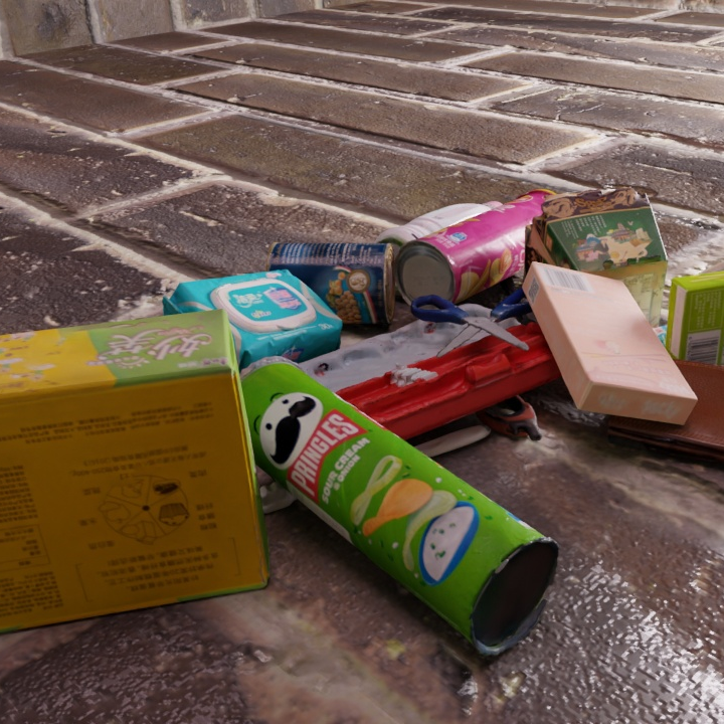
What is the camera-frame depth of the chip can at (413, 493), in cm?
54.9
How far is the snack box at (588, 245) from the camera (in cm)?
82.2
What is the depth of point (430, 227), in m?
0.92
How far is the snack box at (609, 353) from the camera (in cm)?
67.7
